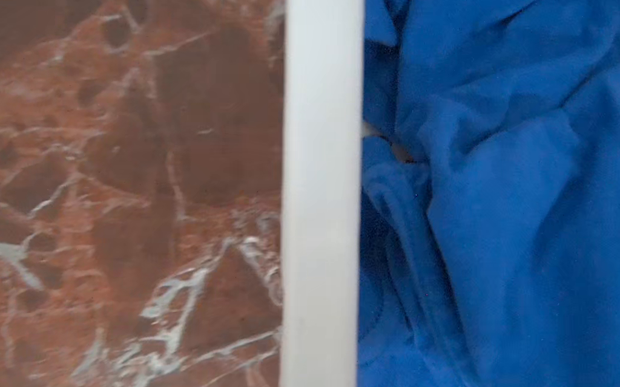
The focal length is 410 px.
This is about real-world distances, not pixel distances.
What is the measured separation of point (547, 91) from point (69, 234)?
0.196m

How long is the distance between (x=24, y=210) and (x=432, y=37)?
0.175 meters

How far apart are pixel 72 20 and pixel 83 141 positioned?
0.044 metres

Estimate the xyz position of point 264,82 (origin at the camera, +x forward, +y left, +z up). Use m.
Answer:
(0.180, 0.019, 0.044)

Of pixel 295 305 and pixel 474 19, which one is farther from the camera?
pixel 474 19

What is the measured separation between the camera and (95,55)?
0.549 ft

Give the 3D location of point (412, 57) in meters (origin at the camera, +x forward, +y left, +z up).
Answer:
(0.176, -0.043, 0.052)

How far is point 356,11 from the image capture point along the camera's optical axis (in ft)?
0.244

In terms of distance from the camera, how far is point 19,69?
0.161m

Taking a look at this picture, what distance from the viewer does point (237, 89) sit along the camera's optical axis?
0.177 metres

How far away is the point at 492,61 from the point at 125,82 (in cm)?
15.1

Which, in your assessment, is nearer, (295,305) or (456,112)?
(295,305)

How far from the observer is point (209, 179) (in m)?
0.172

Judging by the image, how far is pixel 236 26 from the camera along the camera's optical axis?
17.9 cm

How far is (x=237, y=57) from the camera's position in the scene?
17.8 centimetres

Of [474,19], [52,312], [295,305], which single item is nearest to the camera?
[295,305]

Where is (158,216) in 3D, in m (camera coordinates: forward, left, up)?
(0.167, 0.062, -0.009)

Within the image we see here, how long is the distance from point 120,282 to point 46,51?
88mm

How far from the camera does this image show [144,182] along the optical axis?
0.167 meters

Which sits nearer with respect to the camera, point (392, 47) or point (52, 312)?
point (52, 312)

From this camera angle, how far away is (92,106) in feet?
0.543

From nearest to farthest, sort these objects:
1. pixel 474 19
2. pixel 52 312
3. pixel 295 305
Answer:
pixel 295 305 < pixel 52 312 < pixel 474 19

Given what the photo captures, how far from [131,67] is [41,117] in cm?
3.8
